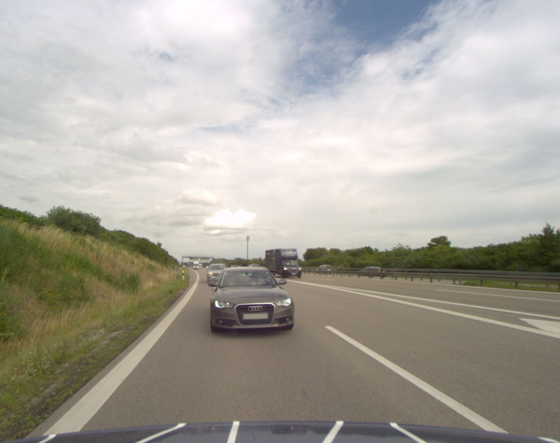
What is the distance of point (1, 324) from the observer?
645cm

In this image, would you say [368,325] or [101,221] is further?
[101,221]

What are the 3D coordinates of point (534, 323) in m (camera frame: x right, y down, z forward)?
(6.21, 2.59, 8.29)

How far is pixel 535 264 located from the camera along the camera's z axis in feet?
125

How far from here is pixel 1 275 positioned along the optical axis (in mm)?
8979

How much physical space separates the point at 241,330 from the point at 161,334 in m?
2.62

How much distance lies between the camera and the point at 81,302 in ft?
37.7

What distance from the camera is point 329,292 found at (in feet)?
55.9

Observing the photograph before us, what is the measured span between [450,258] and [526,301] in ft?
126

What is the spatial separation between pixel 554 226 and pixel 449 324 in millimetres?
37667

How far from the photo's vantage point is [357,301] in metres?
13.0

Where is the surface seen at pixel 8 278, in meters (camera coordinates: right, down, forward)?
(-9.41, 1.87, 9.17)

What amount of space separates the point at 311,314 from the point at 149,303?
7.05 metres

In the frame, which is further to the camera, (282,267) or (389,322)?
(282,267)

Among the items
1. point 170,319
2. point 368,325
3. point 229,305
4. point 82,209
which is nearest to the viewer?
point 229,305

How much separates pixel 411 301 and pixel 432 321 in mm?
4172

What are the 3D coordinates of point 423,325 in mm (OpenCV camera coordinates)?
(3564, 2681, 8086)

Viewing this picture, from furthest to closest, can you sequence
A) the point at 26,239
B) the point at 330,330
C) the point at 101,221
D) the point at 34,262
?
the point at 101,221, the point at 26,239, the point at 34,262, the point at 330,330

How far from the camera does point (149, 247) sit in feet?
183

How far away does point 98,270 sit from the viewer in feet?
56.3

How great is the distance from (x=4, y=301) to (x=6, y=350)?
5.97 ft

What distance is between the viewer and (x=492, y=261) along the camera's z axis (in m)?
41.2

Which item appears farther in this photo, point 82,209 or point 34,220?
point 82,209
